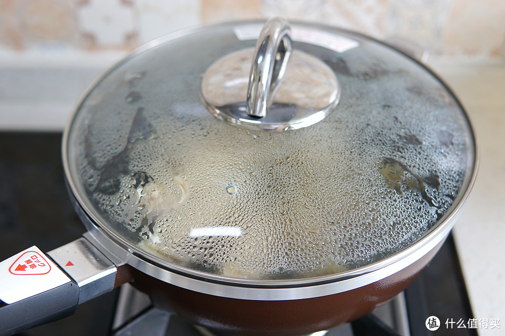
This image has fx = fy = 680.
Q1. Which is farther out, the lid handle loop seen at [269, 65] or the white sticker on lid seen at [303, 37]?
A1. Farther: the white sticker on lid

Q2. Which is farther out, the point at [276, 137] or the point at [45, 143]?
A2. Farther: the point at [45, 143]

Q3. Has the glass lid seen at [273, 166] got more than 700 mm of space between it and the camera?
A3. No.

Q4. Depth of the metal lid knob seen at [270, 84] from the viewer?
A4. Looks like 450 mm.

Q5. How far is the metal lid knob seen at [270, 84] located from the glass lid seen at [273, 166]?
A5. I'd say 61 mm.

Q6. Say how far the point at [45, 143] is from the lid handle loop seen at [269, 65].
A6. Somewhere around 374 mm.

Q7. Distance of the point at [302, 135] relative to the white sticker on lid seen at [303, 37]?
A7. The distance is about 128 mm.

